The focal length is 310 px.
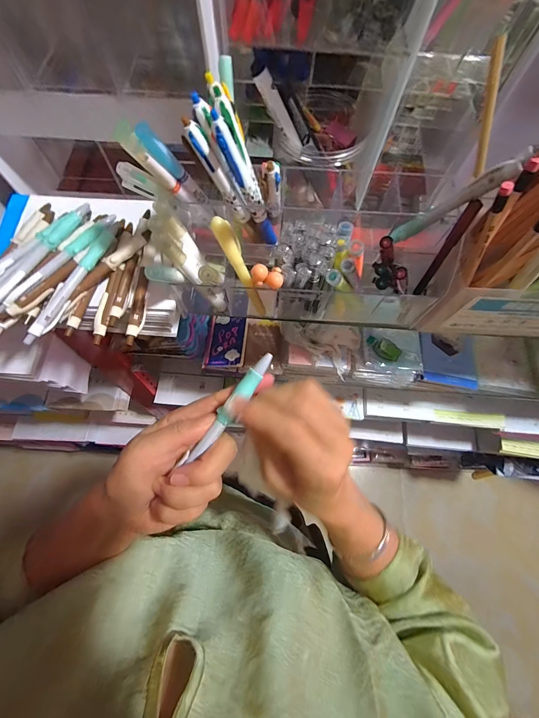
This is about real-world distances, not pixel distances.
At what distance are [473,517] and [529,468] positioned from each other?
1.886 ft

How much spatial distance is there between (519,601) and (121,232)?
1785 mm

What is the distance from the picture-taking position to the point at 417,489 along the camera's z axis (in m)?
1.322

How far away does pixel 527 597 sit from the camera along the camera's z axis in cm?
117.1

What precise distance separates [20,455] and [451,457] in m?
1.697

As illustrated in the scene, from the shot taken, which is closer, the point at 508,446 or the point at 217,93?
the point at 217,93

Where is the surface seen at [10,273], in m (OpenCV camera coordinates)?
(-0.247, -0.082, 0.291)

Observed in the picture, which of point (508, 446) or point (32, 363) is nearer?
point (32, 363)

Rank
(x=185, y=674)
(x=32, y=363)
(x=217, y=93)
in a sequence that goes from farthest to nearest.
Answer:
1. (x=32, y=363)
2. (x=217, y=93)
3. (x=185, y=674)

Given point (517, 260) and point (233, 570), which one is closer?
point (517, 260)

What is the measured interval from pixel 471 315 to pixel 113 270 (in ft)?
1.216

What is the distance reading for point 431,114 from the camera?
0.441 metres

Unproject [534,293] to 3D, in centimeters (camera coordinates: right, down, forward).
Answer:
(24.6, -6.0, 28.2)

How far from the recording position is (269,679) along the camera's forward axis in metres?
0.195

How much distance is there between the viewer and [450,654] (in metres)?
0.236

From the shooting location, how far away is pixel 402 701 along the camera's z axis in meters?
0.201

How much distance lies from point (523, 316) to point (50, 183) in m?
0.580

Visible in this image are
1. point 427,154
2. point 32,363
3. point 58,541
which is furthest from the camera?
point 427,154

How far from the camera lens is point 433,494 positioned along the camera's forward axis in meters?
1.391

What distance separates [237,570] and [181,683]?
0.350ft

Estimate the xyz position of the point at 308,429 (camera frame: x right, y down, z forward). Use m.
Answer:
(0.025, 0.046, 0.198)

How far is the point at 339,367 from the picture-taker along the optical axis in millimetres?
465

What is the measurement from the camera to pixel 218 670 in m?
0.198
